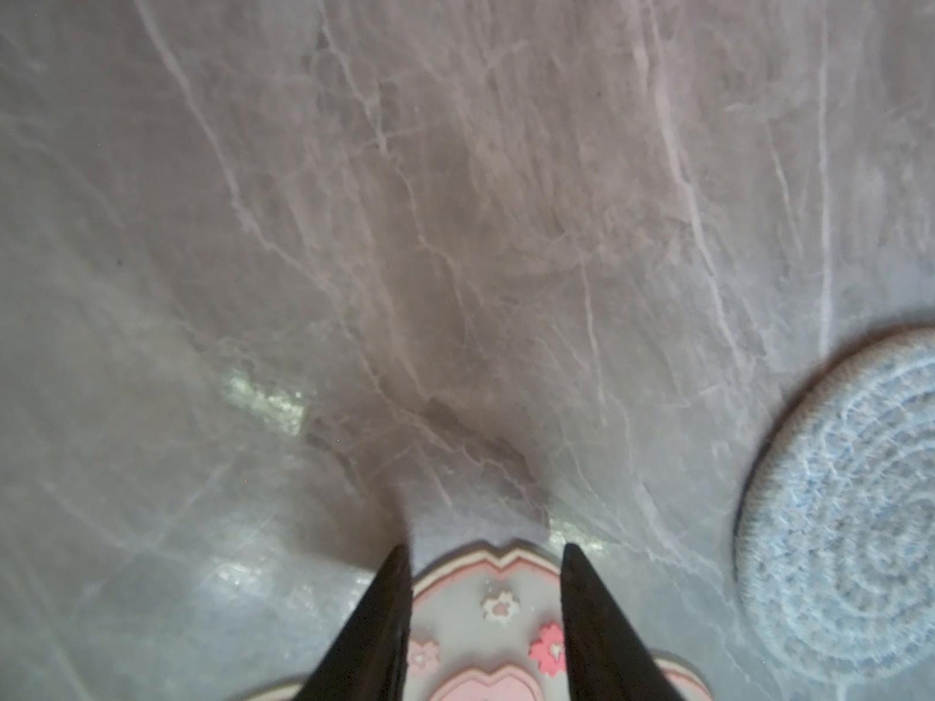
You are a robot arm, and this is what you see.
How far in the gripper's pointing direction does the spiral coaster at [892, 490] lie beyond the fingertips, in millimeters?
21
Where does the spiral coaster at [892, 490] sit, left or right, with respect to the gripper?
right
